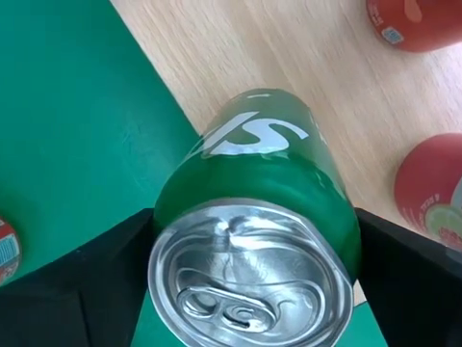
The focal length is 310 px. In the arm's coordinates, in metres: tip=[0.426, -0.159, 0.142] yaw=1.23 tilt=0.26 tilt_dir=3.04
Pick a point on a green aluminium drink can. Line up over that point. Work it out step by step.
Green aluminium drink can: at (256, 252)
Where the gripper would land: (257, 225)
Gap right in the image ≈ -0.002 m
Gap up in the image ≈ 0.002 m
Image right, in the arm's axes = (cos(yaw), sin(yaw)) = (cos(1.23), sin(1.23)) = (0.334, 0.942)
Image up, in the arm's axes = (-sin(yaw), cos(yaw)) = (-0.942, 0.334)
Move = gap right × image right + gap up × image up = -0.002 × (0.334, 0.942) + 0.002 × (-0.942, 0.334) = (-0.003, -0.001) m
New position = tip + move = (0.426, -0.159) + (-0.003, -0.001) = (0.423, -0.160) m
Length of the move = √((-0.003)² + (-0.001)²) = 0.003 m
Already lined up (within 0.02 m)? 0.003 < 0.02, so yes
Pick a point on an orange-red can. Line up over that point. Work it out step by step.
Orange-red can: at (421, 25)
Where the gripper would land: (257, 225)
Gap right in the image ≈ 0.077 m
Gap up in the image ≈ 0.084 m
Image right, in the arm's axes = (cos(yaw), sin(yaw)) = (cos(1.23), sin(1.23)) = (0.334, 0.942)
Image up, in the arm's axes = (-sin(yaw), cos(yaw)) = (-0.942, 0.334)
Move = gap right × image right + gap up × image up = 0.077 × (0.334, 0.942) + 0.084 × (-0.942, 0.334) = (-0.053, 0.101) m
New position = tip + move = (0.426, -0.159) + (-0.053, 0.101) = (0.373, -0.058) m
Length of the move = √((-0.053)² + 0.101²) = 0.114 m
Already lined up (within 0.02 m)? 0.114 ≥ 0.02, so no
